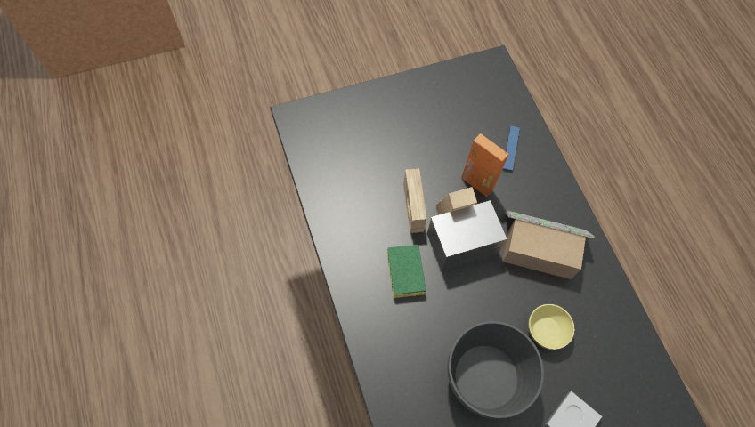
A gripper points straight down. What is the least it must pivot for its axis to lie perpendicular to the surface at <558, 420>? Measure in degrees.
0 deg.
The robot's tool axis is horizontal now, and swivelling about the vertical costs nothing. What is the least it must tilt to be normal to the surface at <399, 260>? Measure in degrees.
90 deg.
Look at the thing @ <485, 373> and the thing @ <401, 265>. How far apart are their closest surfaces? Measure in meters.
0.11 m.
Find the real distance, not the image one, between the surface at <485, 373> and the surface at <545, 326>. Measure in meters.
0.14 m.
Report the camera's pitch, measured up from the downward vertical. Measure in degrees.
24 deg.
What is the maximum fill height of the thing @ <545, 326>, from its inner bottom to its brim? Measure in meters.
0.03 m.
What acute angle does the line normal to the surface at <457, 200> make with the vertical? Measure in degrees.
16 deg.
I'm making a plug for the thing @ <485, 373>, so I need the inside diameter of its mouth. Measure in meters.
0.15 m.
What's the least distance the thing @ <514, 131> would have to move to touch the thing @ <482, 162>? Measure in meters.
0.05 m.
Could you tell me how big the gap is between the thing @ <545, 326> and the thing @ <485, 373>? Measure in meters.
0.03 m.
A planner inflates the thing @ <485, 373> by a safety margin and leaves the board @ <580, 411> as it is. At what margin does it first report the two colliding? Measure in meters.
0.06 m.
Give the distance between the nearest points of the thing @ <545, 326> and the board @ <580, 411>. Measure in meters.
0.07 m.
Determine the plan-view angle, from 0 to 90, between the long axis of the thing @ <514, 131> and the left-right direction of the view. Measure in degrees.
77 deg.
